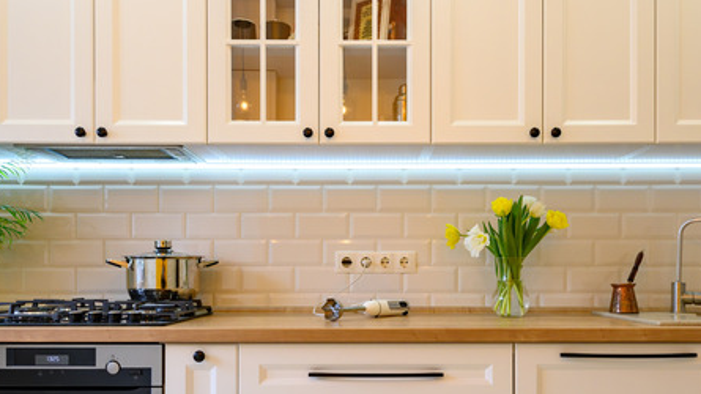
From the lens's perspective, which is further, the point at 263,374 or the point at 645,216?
the point at 645,216

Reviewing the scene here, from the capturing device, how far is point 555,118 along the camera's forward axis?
207 cm

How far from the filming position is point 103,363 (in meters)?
1.77

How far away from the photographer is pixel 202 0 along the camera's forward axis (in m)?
2.07

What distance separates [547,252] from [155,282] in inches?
52.0

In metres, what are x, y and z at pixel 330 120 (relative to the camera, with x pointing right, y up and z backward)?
(-0.06, 0.23, -2.07)

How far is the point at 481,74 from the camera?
2.08 metres

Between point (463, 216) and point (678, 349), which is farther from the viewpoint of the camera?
point (463, 216)

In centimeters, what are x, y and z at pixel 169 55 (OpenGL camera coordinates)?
(-54, 42, -208)

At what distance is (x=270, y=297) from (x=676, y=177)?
58.3 inches

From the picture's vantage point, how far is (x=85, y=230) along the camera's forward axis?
2.41 m

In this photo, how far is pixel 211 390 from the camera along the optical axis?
69.9 inches

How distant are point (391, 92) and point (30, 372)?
1.26 metres

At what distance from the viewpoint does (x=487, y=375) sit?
1790mm

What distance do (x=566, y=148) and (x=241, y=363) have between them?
1178mm

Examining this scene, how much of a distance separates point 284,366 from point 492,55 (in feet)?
3.57

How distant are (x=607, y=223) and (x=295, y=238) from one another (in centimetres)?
109

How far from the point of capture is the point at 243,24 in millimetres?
2088

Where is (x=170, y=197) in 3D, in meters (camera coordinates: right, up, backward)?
(-0.63, 0.00, -2.42)

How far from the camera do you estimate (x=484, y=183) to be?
242 centimetres
